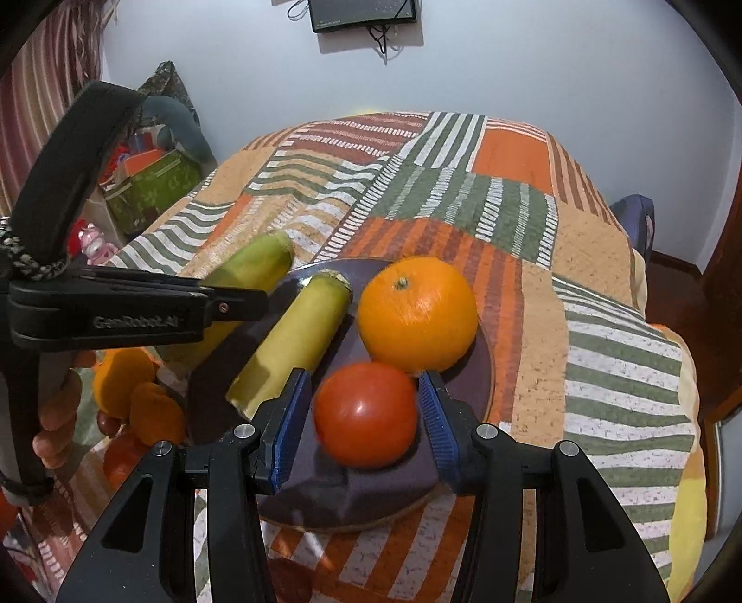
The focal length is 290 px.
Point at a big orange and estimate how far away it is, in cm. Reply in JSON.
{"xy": [418, 308], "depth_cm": 13.6}
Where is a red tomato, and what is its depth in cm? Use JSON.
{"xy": [364, 405], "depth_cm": 11.2}
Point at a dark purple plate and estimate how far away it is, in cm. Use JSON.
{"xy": [323, 497], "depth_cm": 11.6}
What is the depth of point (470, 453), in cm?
6.9
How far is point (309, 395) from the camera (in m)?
0.114
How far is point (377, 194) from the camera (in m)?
0.314
